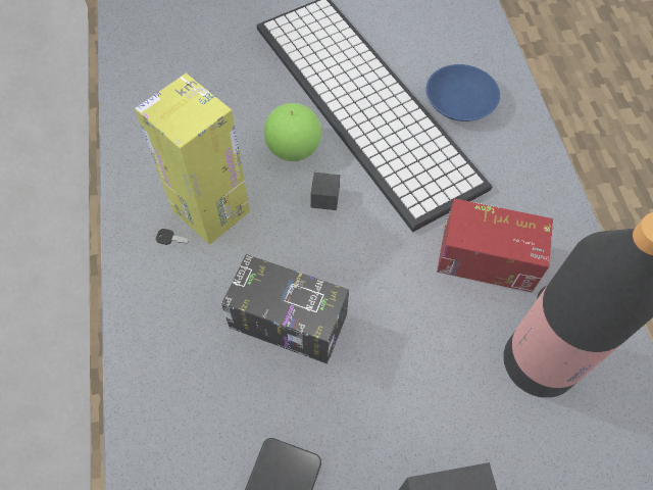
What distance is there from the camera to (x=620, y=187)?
5.519ft

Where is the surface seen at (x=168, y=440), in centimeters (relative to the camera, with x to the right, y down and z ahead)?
(-17.6, 21.8, 72.1)

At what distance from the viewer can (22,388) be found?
1.05 meters

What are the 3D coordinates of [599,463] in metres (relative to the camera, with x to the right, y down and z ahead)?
(0.301, 0.241, 0.714)

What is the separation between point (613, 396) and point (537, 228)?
0.21m

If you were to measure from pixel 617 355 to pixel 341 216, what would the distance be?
1.249ft

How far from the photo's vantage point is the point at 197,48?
1.01 metres

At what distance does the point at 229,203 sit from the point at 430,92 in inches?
13.85

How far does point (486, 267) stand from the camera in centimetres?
78.7

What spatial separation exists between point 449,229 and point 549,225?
121 mm

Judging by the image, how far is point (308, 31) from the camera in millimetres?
1009

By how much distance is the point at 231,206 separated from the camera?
82.0 centimetres

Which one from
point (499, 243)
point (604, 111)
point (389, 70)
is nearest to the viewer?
point (499, 243)

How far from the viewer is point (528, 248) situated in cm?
76.2

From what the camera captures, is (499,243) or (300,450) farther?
(499,243)

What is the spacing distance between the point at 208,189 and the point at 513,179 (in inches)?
16.63

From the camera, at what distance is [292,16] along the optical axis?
1.02 m

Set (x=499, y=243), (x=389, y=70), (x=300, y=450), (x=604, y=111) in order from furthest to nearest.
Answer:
(x=604, y=111) > (x=389, y=70) > (x=499, y=243) > (x=300, y=450)

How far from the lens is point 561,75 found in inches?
73.63

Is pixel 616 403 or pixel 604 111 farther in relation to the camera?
pixel 604 111

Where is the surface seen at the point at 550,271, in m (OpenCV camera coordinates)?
(0.286, 0.033, 0.829)

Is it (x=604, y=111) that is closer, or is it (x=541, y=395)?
(x=541, y=395)

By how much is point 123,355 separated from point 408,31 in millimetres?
657
